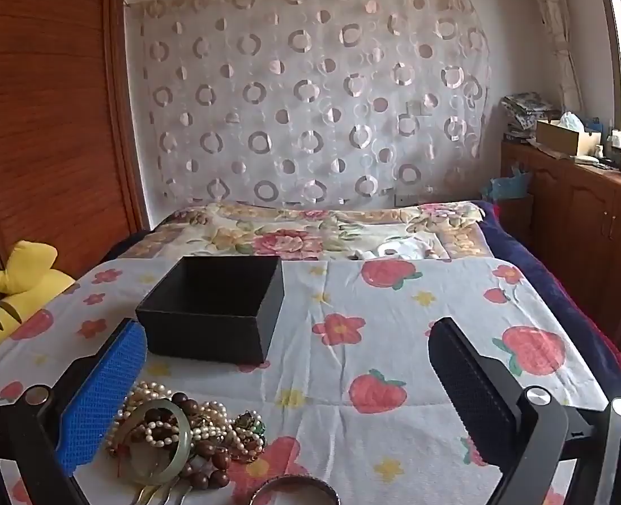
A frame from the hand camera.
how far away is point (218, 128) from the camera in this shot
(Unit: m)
approximately 2.099 m
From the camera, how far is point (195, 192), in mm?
approximately 2291 mm
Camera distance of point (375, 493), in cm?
approximately 19.1 cm
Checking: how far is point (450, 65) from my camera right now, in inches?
approximately 70.7 in
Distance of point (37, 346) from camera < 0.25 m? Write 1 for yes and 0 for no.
0
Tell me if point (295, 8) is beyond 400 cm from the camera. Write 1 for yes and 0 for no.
0
